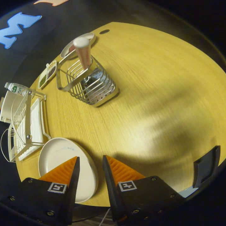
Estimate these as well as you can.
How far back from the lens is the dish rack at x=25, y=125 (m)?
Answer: Somewhere near 0.203 metres.
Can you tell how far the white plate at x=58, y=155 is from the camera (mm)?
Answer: 221 millimetres, roughly.
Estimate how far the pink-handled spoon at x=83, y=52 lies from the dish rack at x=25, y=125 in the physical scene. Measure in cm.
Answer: Around 26.4 centimetres, point to point.
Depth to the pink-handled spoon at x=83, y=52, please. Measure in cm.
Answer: Roughly 8.4 centimetres from the viewpoint.
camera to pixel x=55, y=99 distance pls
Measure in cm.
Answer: It's roughly 32.0 centimetres from the lens.
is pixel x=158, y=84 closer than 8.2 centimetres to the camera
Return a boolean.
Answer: False
